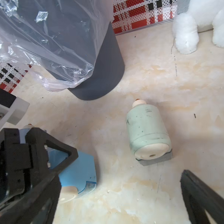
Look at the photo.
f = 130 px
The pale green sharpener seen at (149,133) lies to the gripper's right.
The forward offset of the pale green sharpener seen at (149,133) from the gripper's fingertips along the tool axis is 6.9 cm.
